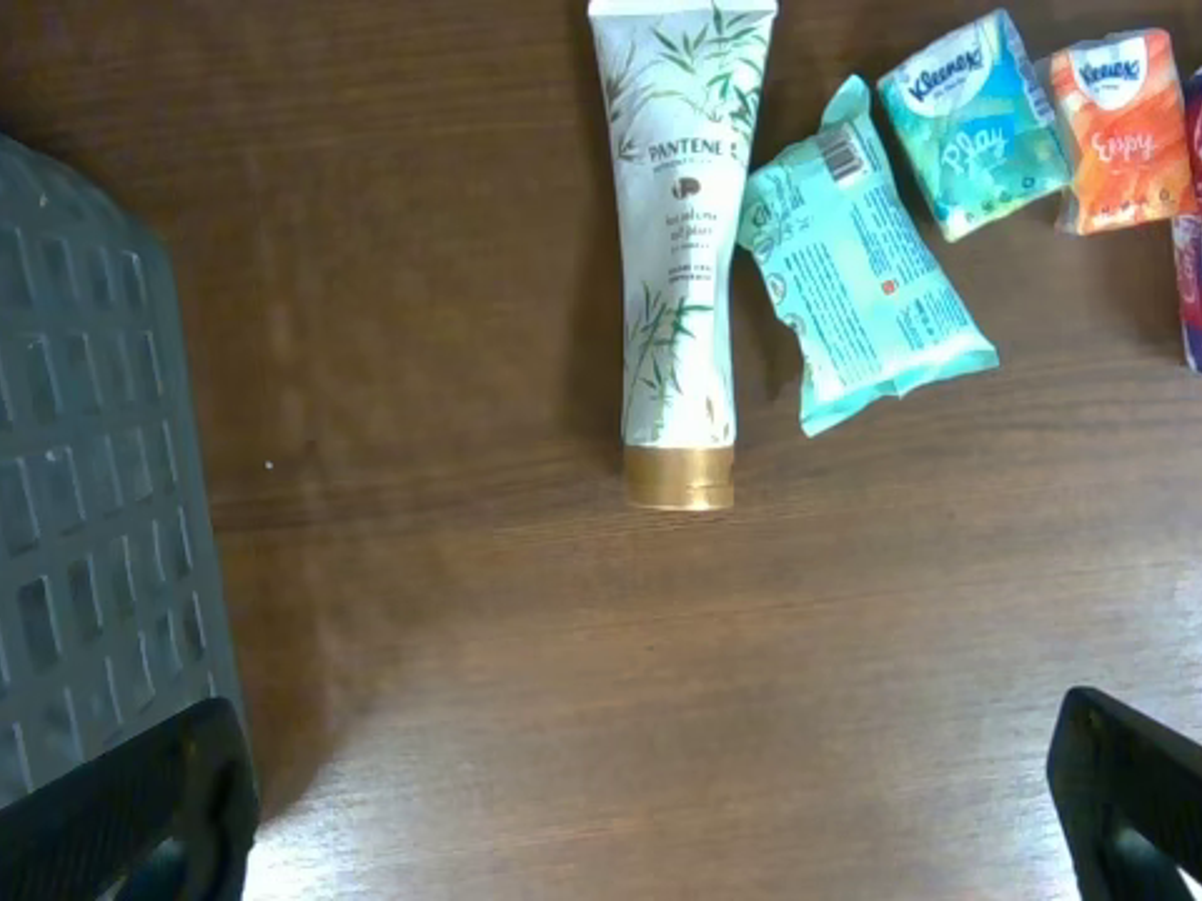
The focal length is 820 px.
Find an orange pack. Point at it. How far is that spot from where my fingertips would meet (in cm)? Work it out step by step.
Where the fingertips would meet: at (647, 739), depth ≈ 9.5 cm
Orange pack: at (1113, 76), depth ≈ 32.7 cm
Forward = object depth - fingertip depth = 32.7 - 9.5 = 23.2 cm
Right of the fingertips ≈ 18.7 cm
Down from the fingertips ≈ -18.7 cm
Total distance = sqrt(forward^2 + right^2 + down^2) = sqrt(23.2^2 + 18.7^2 + (-18.7)^2) = 35.2 cm
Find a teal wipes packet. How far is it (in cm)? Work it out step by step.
Position in the image: (867, 304)
Edge pixels: (805, 141), (900, 394)
Apparent size = sqrt((900 - 805)^2 + (394 - 141)^2) = 270 px
True size ≈ 11.0 cm
Distance from the camera = focal length * true size / apparent size = 820 * 11.0 / 270 = 33.4 cm
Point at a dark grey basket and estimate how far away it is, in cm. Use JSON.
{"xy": [38, 601], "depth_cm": 24.3}
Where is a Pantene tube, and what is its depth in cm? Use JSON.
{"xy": [684, 48], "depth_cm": 32.8}
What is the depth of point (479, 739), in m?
0.40
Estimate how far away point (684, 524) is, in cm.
38.3
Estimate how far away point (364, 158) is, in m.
0.36
